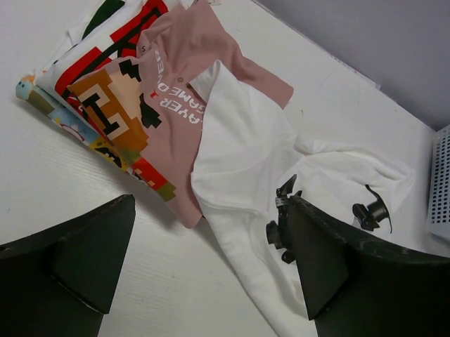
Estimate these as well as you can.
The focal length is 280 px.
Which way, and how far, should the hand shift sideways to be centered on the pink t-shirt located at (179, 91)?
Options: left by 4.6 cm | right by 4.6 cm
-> left by 4.6 cm
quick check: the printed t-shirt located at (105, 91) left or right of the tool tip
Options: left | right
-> left
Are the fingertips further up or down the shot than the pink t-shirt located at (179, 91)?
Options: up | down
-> down
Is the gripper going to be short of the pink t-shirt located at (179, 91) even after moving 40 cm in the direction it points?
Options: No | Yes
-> No
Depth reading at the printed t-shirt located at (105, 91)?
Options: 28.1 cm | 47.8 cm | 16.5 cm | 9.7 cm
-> 28.1 cm
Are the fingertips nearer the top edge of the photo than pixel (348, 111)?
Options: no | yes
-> no
